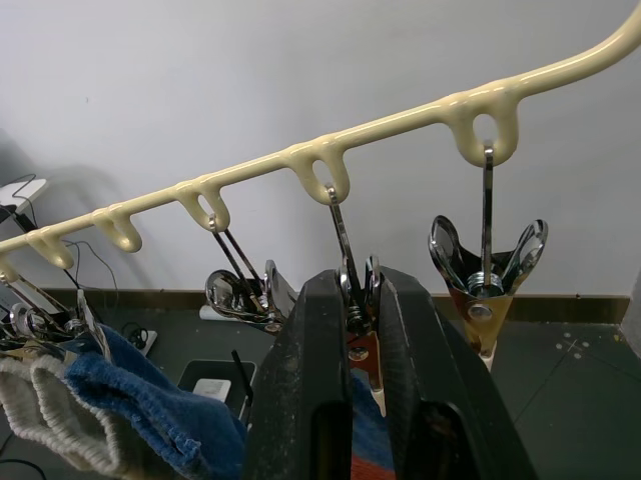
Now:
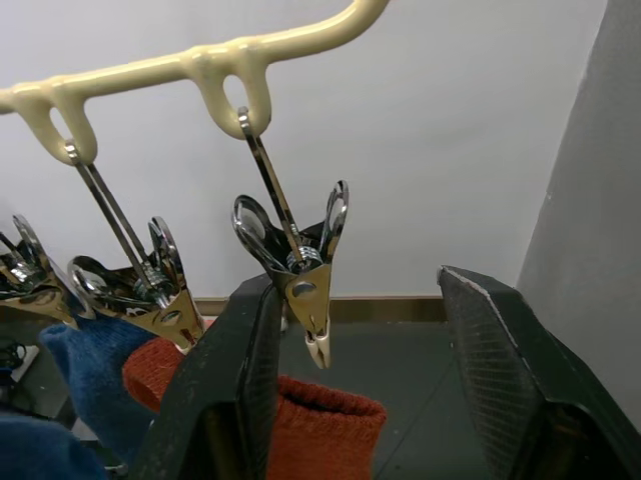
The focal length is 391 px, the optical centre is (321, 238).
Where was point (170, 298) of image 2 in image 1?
moved
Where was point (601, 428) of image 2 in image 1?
on the gripper
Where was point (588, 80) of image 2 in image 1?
out of view
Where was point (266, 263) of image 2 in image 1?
moved
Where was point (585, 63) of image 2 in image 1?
out of view
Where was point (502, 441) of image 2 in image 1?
on the gripper
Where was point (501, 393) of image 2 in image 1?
on the gripper
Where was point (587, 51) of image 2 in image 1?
out of view
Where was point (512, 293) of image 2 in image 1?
on the gripper
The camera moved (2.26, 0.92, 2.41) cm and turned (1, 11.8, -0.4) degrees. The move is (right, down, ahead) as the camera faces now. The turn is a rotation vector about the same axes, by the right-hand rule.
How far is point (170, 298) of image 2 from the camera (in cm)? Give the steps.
Match in image 1: it moved, so can't triangulate
Estimated depth ≈ 12.6 cm
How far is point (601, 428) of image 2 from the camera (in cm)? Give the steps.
Match in image 1: it moves with the camera, so can't triangulate
Estimated depth ≈ 5.8 cm
